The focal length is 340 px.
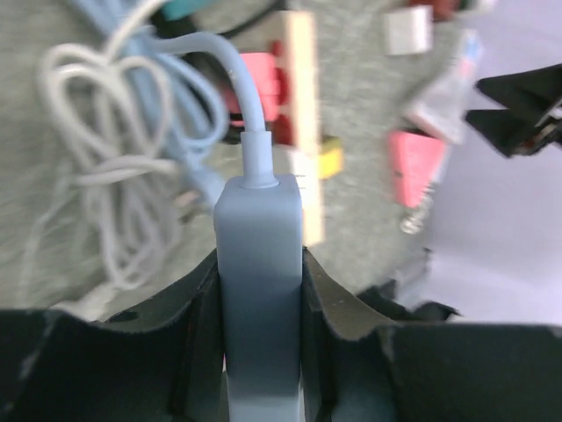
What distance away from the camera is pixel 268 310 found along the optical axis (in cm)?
11.3

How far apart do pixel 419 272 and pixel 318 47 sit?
62.6 centimetres

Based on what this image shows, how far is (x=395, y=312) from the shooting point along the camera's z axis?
60.2 centimetres

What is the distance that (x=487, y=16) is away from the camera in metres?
0.694

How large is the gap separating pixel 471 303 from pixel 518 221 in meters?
0.226

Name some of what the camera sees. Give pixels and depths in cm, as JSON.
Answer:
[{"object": "blue power strip", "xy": [259, 221], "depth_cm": 10.5}]

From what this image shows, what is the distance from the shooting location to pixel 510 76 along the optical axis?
0.361 meters

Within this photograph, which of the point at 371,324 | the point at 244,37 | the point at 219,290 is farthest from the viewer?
the point at 244,37

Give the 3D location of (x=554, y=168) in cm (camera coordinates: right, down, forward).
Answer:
(52.8, -8.6, 65.2)

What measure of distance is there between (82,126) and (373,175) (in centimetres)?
44.1

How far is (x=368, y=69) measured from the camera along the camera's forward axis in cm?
49.3

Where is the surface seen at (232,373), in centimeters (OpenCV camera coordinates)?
(-1.7, 5.7, 12.2)

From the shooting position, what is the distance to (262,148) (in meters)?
0.113

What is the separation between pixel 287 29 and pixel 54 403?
0.336m

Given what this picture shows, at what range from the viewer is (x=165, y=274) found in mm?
327

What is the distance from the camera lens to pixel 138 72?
0.236m

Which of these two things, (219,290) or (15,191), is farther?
(15,191)

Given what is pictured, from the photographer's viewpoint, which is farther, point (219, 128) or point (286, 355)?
point (219, 128)
